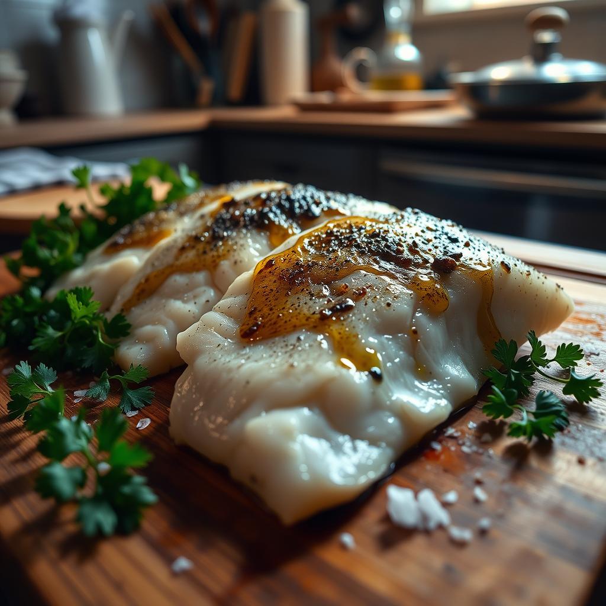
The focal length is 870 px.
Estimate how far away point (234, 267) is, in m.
0.736
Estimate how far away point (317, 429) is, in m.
0.578
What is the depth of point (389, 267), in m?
0.670
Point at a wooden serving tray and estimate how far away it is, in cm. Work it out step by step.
Location: (374, 101)
Edges: (294, 103), (455, 99)
Span in pixels = sqrt((455 - 294)^2 + (103 - 99)^2) = 161 px
True span: about 30.0 cm
Distance = focal length * true span / span in pixels = 870 * 30.0 / 161 = 162.1 cm
